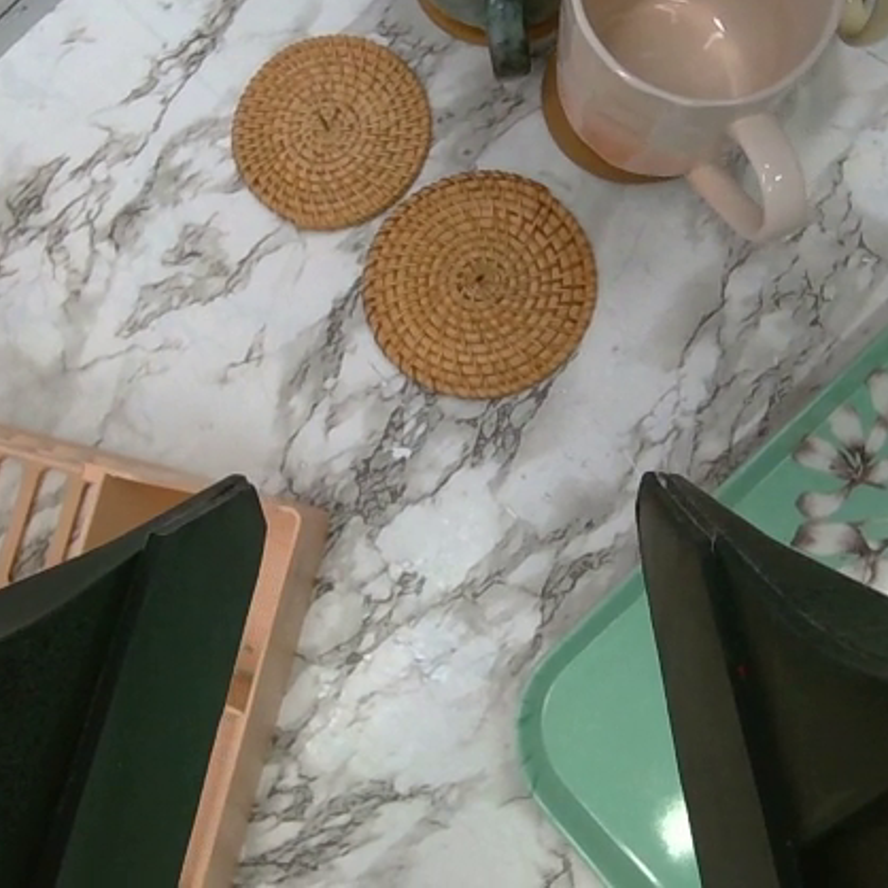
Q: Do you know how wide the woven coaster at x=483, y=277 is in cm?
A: 10.6
